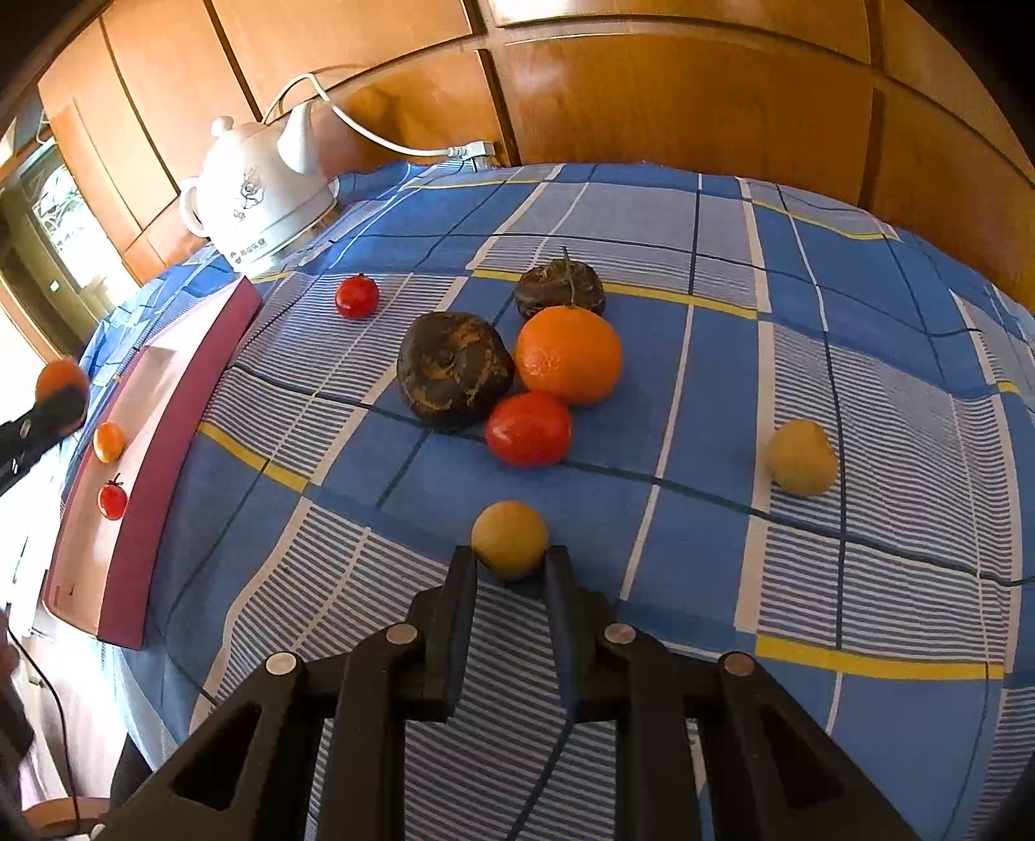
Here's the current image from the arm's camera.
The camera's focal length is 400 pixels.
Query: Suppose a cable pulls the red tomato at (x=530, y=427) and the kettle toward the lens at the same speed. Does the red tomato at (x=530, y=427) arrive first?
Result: yes
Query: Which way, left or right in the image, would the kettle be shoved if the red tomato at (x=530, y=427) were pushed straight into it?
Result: left
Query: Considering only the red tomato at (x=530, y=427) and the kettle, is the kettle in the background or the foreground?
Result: the background
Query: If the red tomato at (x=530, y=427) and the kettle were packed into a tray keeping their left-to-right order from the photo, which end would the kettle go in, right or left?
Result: left
